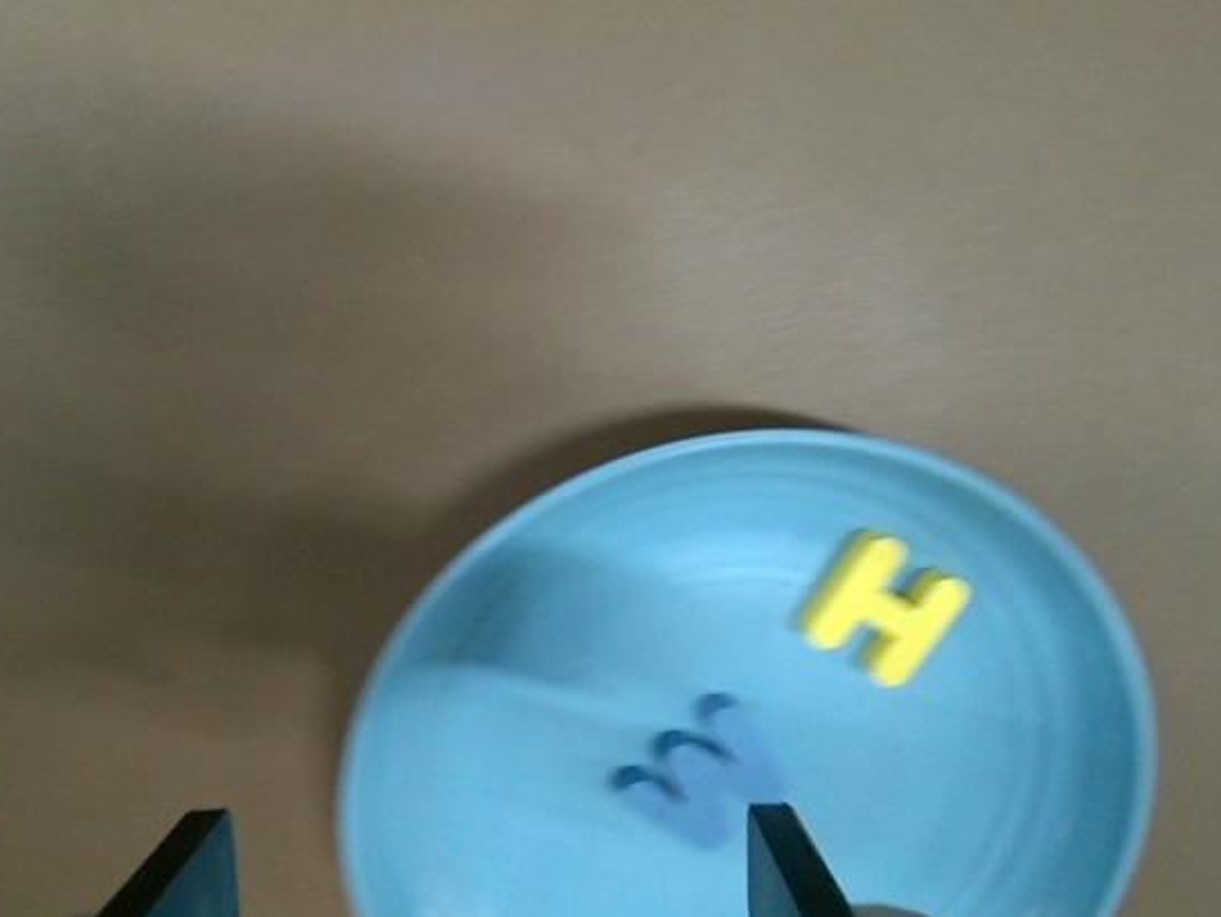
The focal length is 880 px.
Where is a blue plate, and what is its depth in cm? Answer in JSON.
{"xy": [974, 794], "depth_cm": 23.5}
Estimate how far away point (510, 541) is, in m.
0.193
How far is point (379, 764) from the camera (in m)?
0.207
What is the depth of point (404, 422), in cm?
20.8
